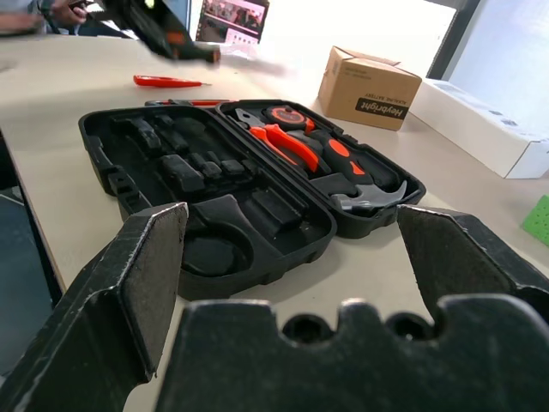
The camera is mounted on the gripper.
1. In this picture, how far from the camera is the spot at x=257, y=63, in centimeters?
76cm
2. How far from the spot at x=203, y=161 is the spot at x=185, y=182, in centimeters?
4cm
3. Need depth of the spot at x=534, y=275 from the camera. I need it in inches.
2in
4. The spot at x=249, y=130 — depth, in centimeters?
37cm
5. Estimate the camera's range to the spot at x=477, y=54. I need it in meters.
0.80m
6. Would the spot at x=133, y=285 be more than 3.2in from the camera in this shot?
no
